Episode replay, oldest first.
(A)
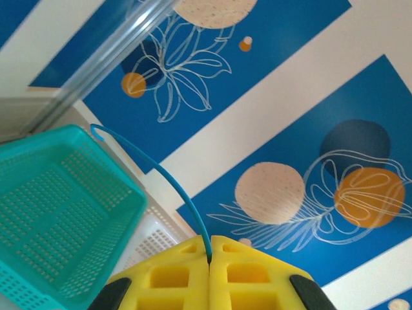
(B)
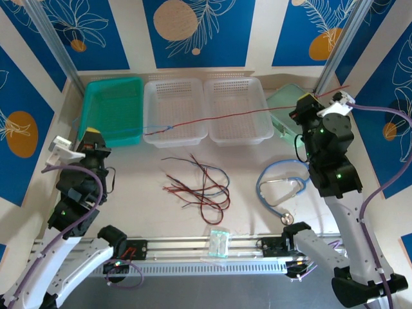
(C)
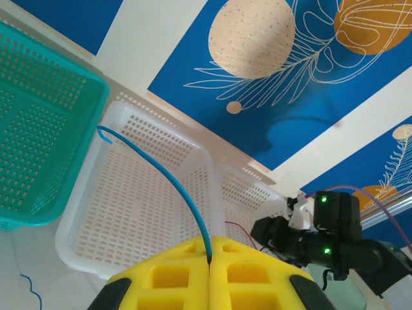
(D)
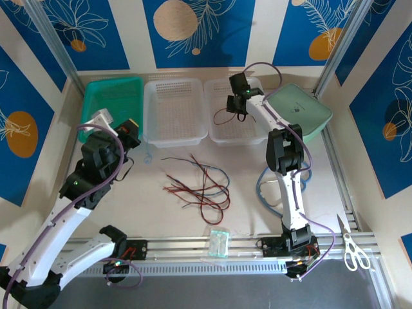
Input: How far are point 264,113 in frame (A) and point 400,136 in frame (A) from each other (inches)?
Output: about 12.4 in
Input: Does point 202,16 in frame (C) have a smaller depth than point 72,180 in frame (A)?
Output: yes
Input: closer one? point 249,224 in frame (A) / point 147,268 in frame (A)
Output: point 147,268 in frame (A)
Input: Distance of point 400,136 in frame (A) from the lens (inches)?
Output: about 22.9 in
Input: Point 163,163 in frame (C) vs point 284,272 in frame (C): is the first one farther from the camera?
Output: yes
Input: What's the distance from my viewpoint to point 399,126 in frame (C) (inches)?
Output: about 25.0 in
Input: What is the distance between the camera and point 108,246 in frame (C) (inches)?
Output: about 16.9 in
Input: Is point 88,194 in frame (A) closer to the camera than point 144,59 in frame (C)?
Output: no
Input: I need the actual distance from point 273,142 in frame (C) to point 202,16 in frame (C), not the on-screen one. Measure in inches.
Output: about 13.9 in
